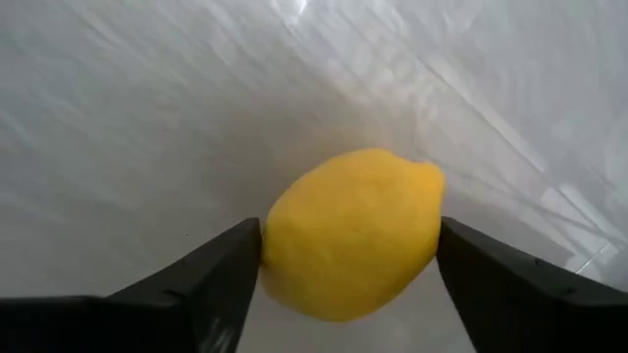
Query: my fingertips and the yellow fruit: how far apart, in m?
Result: roughly 0.018 metres
